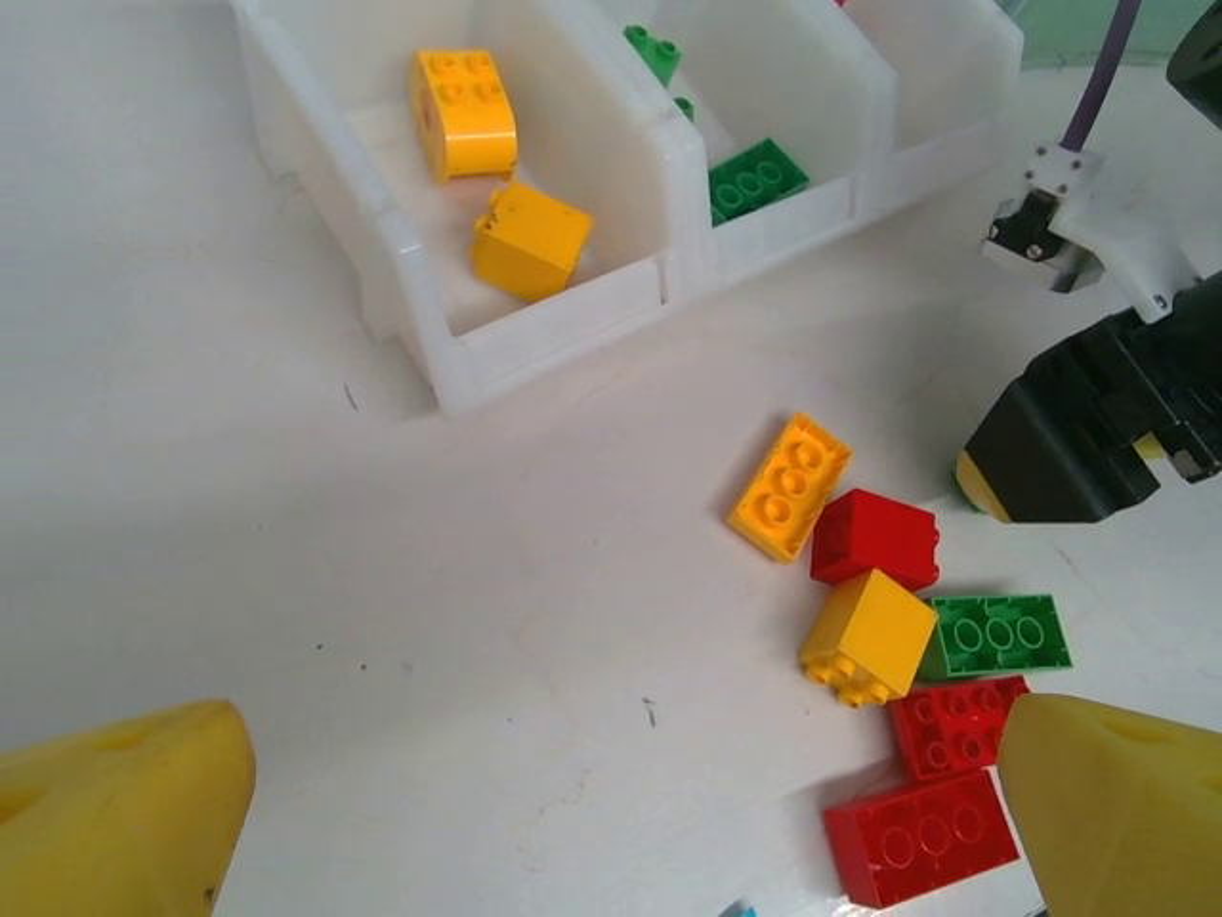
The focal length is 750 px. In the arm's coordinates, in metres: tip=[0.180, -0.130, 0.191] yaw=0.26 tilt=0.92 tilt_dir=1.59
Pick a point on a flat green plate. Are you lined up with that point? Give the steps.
Flat green plate: at (993, 633)
Spot straight below the gripper: (464, 782)
Error right in the image ≈ 0.216 m
Error up in the image ≈ 0.056 m
Image right, in the arm's axes = (cos(yaw), sin(yaw)) = (cos(0.26), sin(0.26)) = (0.966, 0.257)
Image up, in the arm's axes = (-sin(yaw), cos(yaw)) = (-0.257, 0.966)
Move = error right · image right + error up · image up = 0.216 · (0.966, 0.257) + 0.056 · (-0.257, 0.966) = (0.194, 0.110) m
Target = tip + move = (0.180, -0.130) + (0.194, 0.110) = (0.374, -0.020) m
Length of the move = √(0.194² + 0.110²) = 0.223 m
Lined up (within 0.02 m)? 0.223 ≥ 0.02, so no
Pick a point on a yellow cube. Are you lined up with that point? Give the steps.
Yellow cube: at (867, 637)
Spot straight below the gripper: (464, 782)
Error right in the image ≈ 0.141 m
Error up in the image ≈ 0.048 m
Image right, in the arm's axes = (cos(yaw), sin(yaw)) = (cos(0.26), sin(0.26)) = (0.966, 0.257)
Image up, in the arm's axes = (-sin(yaw), cos(yaw)) = (-0.257, 0.966)
Move = error right · image right + error up · image up = 0.141 · (0.966, 0.257) + 0.048 · (-0.257, 0.966) = (0.124, 0.083) m
Target = tip + move = (0.180, -0.130) + (0.124, 0.083) = (0.304, -0.047) m
Length of the move = √(0.124² + 0.083²) = 0.149 m
Lined up (within 0.02 m)? 0.149 ≥ 0.02, so no
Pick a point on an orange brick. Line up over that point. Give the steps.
Orange brick: at (789, 486)
Spot straight below the gripper: (464, 782)
Error right in the image ≈ 0.130 m
Error up in the image ≈ 0.118 m
Image right, in the arm's axes = (cos(yaw), sin(yaw)) = (cos(0.26), sin(0.26)) = (0.966, 0.257)
Image up, in the arm's axes = (-sin(yaw), cos(yaw)) = (-0.257, 0.966)
Move = error right · image right + error up · image up = 0.130 · (0.966, 0.257) + 0.118 · (-0.257, 0.966) = (0.095, 0.147) m
Target = tip + move = (0.180, -0.130) + (0.095, 0.147) = (0.275, 0.017) m
Length of the move = √(0.095² + 0.147²) = 0.175 m
Lined up before moving (within 0.02 m)? 0.175 ≥ 0.02, so no
